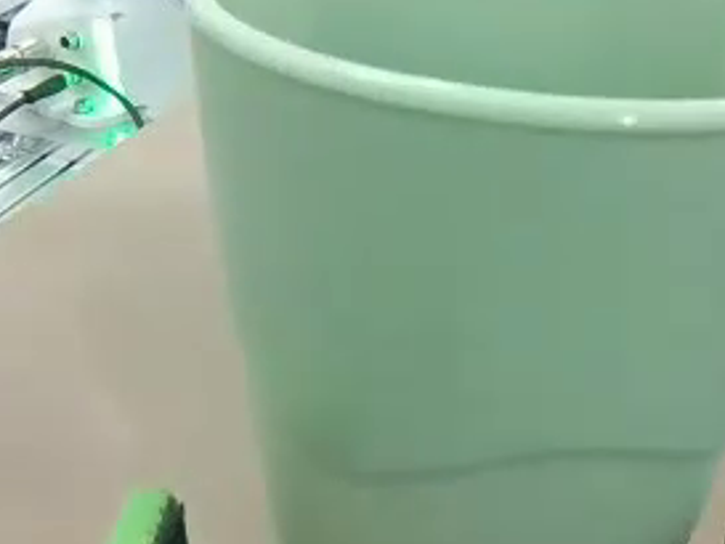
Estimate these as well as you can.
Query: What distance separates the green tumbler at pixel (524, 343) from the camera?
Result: 95 mm
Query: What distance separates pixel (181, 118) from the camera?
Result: 462 mm
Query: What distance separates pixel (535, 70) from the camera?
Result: 161 mm
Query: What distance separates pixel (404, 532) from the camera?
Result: 119 mm
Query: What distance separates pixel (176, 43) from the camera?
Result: 735 mm
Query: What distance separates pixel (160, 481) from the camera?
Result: 260 mm
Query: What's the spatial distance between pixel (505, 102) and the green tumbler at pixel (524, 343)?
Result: 26 mm
